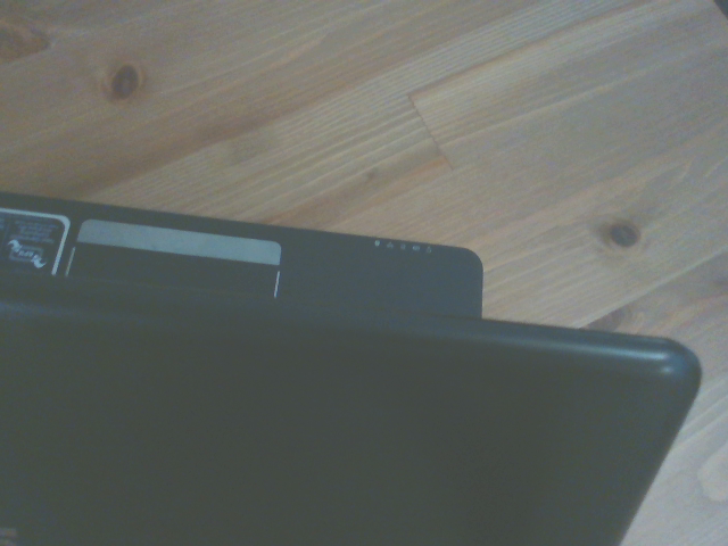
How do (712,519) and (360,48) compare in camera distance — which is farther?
(360,48)

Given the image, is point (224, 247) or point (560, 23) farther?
point (560, 23)

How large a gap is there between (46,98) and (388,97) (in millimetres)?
161

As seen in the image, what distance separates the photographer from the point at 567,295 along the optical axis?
0.316 m

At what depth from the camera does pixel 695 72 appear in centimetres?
36.3

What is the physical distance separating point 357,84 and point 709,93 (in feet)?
0.599

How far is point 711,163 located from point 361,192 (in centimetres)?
17.7

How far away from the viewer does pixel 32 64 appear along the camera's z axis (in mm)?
327

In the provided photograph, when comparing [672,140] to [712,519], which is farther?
[672,140]

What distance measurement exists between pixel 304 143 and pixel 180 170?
59 millimetres

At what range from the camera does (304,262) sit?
0.296m

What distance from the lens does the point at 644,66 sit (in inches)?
14.21

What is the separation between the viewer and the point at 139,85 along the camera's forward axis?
1.079 feet

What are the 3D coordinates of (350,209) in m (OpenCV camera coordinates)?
(-0.005, -0.033, 0.319)

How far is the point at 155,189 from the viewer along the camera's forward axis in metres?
0.313

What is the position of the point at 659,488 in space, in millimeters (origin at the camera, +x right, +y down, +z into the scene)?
(125, 87, 292)

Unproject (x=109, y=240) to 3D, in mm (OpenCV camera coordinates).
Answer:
(-105, -17, 291)

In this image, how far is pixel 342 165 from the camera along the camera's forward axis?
32.6 cm

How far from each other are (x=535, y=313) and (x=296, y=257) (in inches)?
4.35

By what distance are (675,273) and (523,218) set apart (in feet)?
0.244

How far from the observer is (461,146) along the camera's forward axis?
0.336 m
